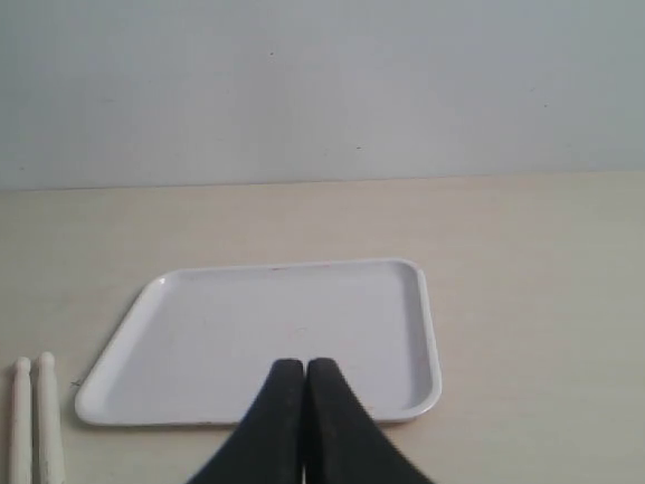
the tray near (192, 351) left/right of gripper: left
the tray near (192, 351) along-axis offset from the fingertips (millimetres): 288
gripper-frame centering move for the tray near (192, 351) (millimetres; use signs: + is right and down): (-85, 162)
